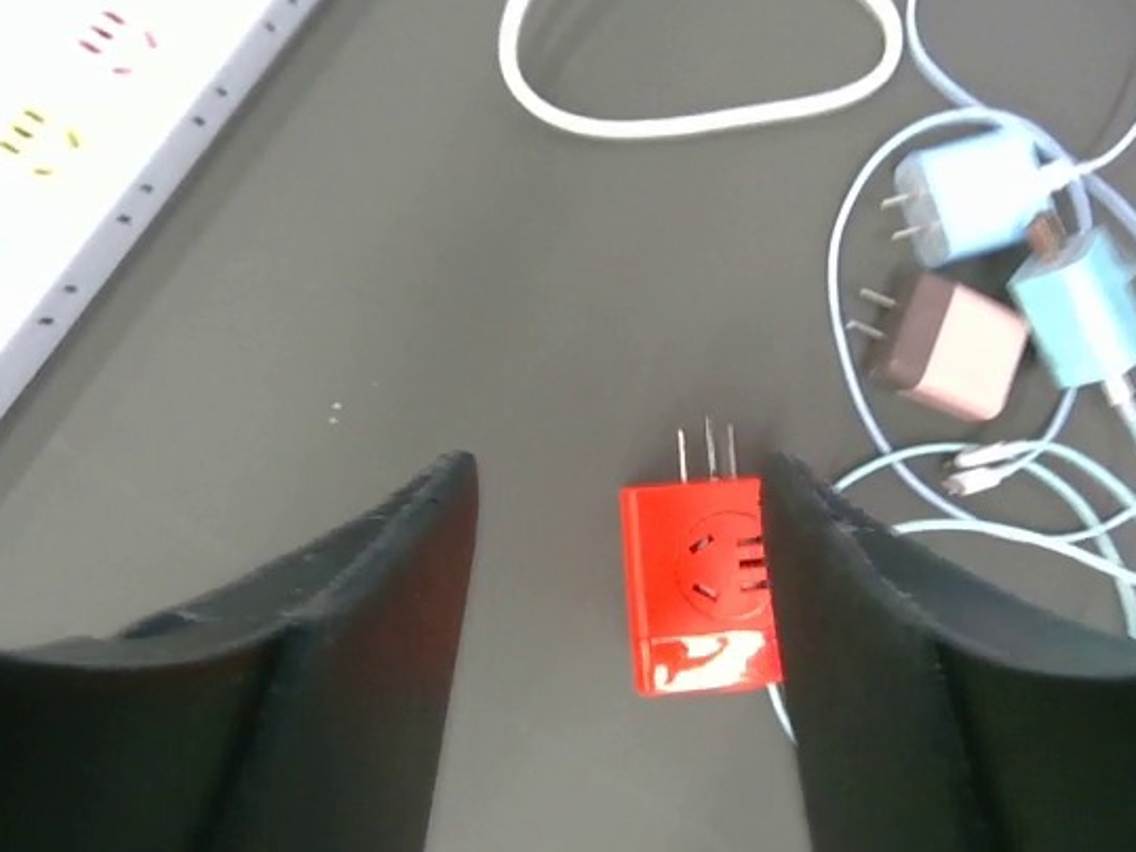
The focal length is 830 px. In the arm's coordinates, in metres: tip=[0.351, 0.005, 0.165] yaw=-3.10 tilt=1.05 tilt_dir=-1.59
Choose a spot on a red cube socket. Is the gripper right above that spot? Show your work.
Red cube socket: at (702, 616)
Where the gripper would land: (580, 486)
Error right in the picture ≈ 0.032 m
Error up in the picture ≈ -0.037 m
Picture right, in the arm's axes = (cos(yaw), sin(yaw)) = (cos(-3.10), sin(-3.10)) = (-0.999, -0.042)
Picture up, in the arm's axes = (-sin(yaw), cos(yaw)) = (0.042, -0.999)
Move = error right × picture right + error up × picture up = 0.032 × (-0.999, -0.042) + (-0.037) × (0.042, -0.999) = (-0.034, 0.036) m
Target = tip + move = (0.351, 0.005) + (-0.034, 0.036) = (0.317, 0.041) m
Distance to move = √((-0.034)² + 0.036²) = 0.050 m
Lined up (within 0.02 m)? 0.050 ≥ 0.02, so no
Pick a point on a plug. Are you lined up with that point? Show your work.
Plug: at (1071, 289)
Where the gripper would land: (580, 486)
Error right in the picture ≈ 0.162 m
Error up in the picture ≈ 0.065 m
Picture right, in the arm's axes = (cos(yaw), sin(yaw)) = (cos(-3.10), sin(-3.10)) = (-0.999, -0.042)
Picture up, in the arm's axes = (-sin(yaw), cos(yaw)) = (0.042, -0.999)
Move = error right × picture right + error up × picture up = 0.162 × (-0.999, -0.042) + 0.065 × (0.042, -0.999) = (-0.159, -0.072) m
Target = tip + move = (0.351, 0.005) + (-0.159, -0.072) = (0.192, -0.067) m
Distance to move = √((-0.159)² + (-0.072)²) = 0.175 m
Lined up (within 0.02 m)? 0.175 ≥ 0.02, so no
